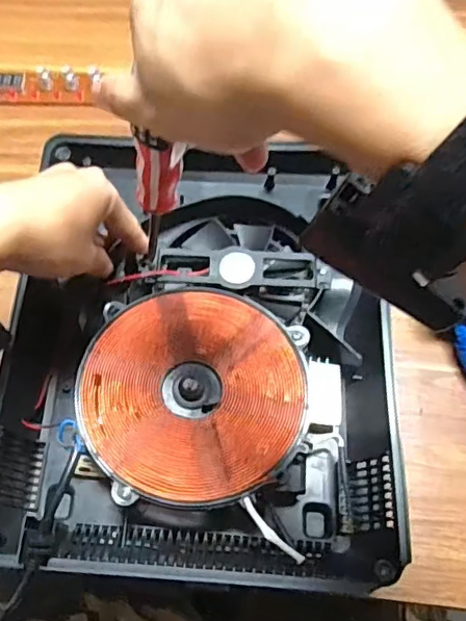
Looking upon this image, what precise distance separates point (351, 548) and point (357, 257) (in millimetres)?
231

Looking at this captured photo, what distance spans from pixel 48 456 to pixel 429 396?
0.942ft

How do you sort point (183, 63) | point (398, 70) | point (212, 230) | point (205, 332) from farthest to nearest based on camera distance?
point (212, 230) > point (205, 332) > point (183, 63) > point (398, 70)

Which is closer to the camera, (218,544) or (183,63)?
(183,63)

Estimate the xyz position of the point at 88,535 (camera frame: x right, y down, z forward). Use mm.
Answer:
(-97, 152, 363)

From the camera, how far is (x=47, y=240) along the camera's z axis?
12.68 inches

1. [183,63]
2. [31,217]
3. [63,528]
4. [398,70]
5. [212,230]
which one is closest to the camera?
[398,70]

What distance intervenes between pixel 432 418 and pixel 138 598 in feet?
1.027

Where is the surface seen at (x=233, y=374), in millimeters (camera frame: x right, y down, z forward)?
(-1, 47, 396)

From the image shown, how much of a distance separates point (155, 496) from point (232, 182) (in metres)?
0.273

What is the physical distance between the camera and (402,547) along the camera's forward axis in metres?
0.345

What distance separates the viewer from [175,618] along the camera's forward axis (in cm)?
52.3

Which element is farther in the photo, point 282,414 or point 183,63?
point 282,414

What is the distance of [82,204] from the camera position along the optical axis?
1.127 feet

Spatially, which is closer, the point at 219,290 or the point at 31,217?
the point at 31,217

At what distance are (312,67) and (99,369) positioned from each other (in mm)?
260

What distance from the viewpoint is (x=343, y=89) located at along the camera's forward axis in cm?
18.7

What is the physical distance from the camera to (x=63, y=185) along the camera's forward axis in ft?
1.133

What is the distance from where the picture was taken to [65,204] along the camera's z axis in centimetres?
33.1

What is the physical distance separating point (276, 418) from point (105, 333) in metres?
0.135

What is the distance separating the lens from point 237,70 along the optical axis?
0.207m

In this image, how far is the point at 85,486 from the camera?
0.388 metres

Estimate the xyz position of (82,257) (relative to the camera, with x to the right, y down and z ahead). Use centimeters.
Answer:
(-9.5, -3.1, 35.6)
